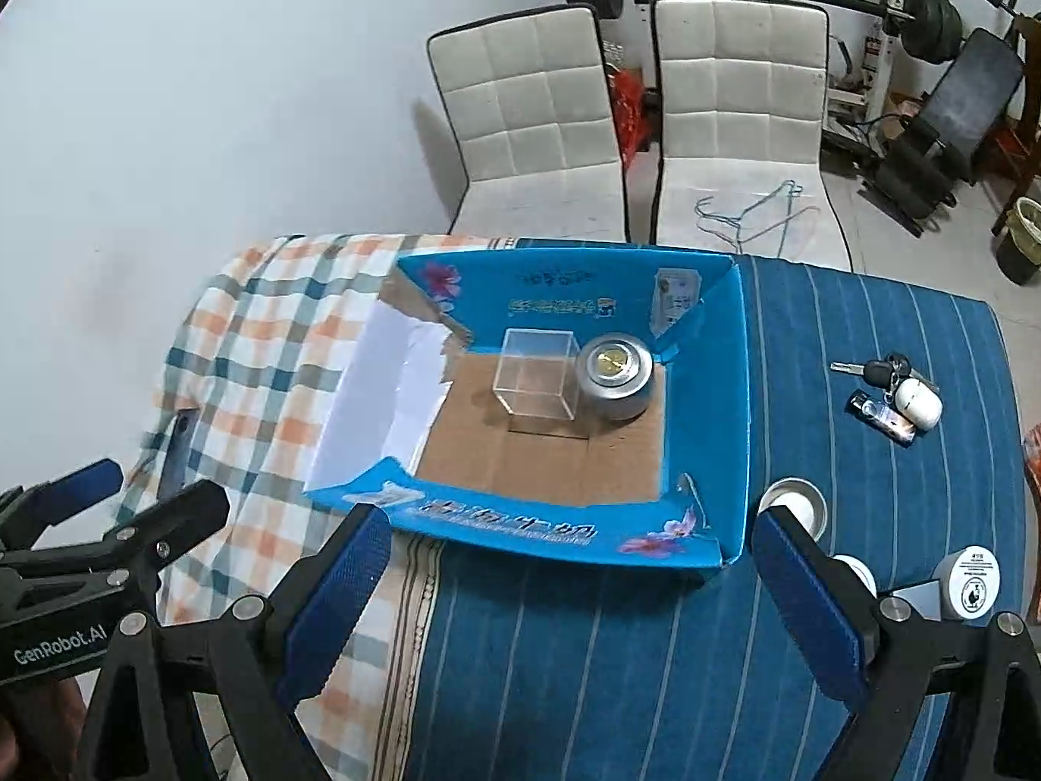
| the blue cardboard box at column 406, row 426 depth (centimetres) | 45.0 |
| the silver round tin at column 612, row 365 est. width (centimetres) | 6.4 |
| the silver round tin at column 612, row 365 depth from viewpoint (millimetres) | 396 |
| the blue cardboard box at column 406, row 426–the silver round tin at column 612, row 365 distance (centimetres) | 21.6 |
